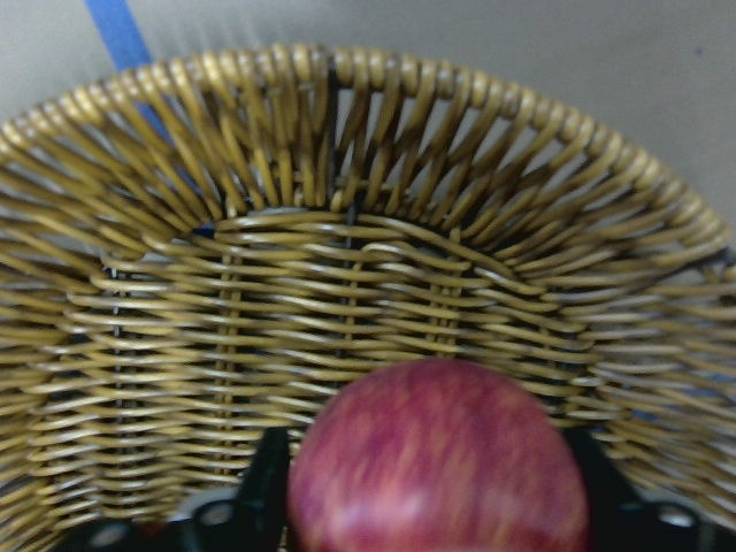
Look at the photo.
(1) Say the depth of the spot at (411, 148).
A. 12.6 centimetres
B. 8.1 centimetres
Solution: A.
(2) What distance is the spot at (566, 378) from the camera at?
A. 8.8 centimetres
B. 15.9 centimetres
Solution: B.
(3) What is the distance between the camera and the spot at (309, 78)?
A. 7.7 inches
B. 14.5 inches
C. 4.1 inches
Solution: C.
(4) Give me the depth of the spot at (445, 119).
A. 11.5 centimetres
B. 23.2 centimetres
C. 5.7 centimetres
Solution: A.
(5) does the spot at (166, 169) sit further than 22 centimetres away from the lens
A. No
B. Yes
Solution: A.
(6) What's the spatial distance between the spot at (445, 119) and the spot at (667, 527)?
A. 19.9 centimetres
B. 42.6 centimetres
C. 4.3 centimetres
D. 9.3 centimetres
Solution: D.
